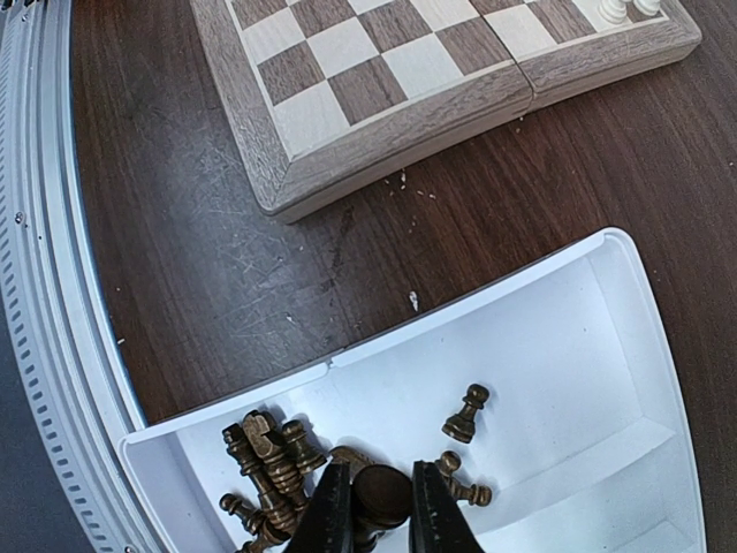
Input: Depth-wise, which is further back, pixel (167, 115) or pixel (314, 430)? Answer in a sentence.
Output: When pixel (167, 115) and pixel (314, 430) are compared by camera distance, the farther is pixel (167, 115).
Input: Report the point-to-point distance between pixel (195, 400) and pixel (418, 265). No need to be exact. Answer in a sentence.
Output: The straight-line distance between pixel (195, 400) and pixel (418, 265) is 15 cm.
Input: I want to know how far pixel (460, 362) is from the camera. No need to be exact. Answer in a sentence.
Output: The camera sees pixel (460, 362) at a depth of 18 cm.
Input: What's the range from the camera to pixel (418, 265)? No need to be exact. Answer in a sentence.
Output: The photo places pixel (418, 265) at a depth of 19 cm.
Input: depth from camera for pixel (122, 409)
No need to be exact. Answer in a sentence.
Output: Pixel (122, 409) is at a depth of 21 cm.
Input: what is distance of pixel (93, 416) to the camera
No need to be exact. Answer in a sentence.
Output: The distance between the lens and pixel (93, 416) is 21 cm.
